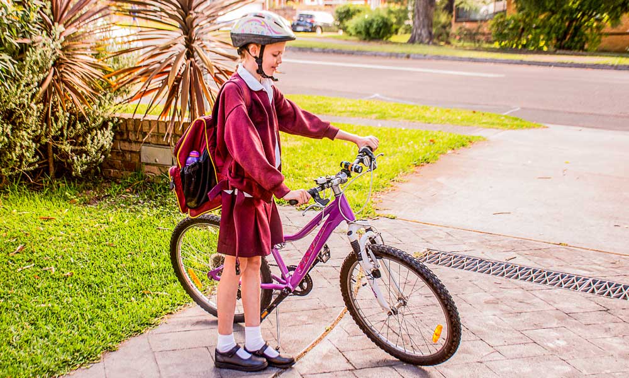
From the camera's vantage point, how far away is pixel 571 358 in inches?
133

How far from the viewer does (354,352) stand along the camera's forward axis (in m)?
3.46

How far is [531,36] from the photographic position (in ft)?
81.5

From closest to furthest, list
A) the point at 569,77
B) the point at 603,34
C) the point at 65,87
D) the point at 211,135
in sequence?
the point at 211,135 < the point at 65,87 < the point at 569,77 < the point at 603,34

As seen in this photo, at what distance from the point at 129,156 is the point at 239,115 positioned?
12.4 ft

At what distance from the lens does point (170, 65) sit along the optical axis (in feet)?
18.7

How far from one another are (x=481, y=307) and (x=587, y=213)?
236 cm

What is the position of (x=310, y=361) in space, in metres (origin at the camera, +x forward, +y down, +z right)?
(3.35, 0.94, -0.02)

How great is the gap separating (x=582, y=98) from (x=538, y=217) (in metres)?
8.19

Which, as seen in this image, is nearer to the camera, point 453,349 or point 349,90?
point 453,349

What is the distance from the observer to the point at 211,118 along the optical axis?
123 inches

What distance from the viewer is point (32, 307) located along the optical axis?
383cm

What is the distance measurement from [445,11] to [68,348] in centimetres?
2954

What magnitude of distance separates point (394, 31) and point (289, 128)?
27576 millimetres

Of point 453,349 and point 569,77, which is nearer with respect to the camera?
point 453,349

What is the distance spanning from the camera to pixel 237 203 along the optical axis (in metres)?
3.04

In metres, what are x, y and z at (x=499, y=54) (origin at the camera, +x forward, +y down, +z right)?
(22.39, -4.88, 6.71)

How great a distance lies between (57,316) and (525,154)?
19.8 ft

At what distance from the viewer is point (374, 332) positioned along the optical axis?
3.48 m

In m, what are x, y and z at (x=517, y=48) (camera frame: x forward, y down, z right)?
(25.05, -5.69, 8.27)

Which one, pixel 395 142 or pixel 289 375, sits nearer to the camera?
pixel 289 375

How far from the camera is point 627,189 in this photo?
6414mm

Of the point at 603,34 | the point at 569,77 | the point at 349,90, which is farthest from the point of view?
the point at 603,34
